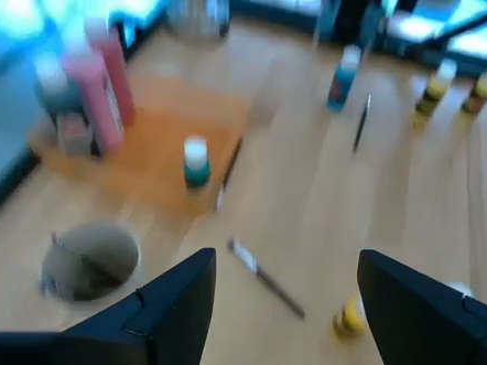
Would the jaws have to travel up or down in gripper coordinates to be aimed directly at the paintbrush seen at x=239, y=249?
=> down
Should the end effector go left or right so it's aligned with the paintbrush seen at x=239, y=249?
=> left
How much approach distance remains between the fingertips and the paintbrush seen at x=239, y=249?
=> 318 millimeters
